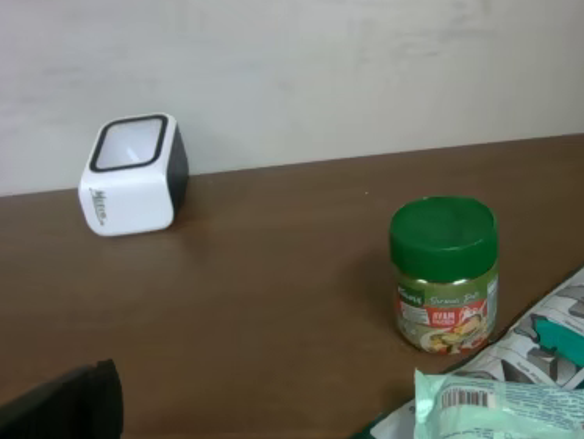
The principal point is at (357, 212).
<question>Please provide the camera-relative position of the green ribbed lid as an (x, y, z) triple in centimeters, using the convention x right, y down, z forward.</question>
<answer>(5.1, 0.9, 30.1)</answer>
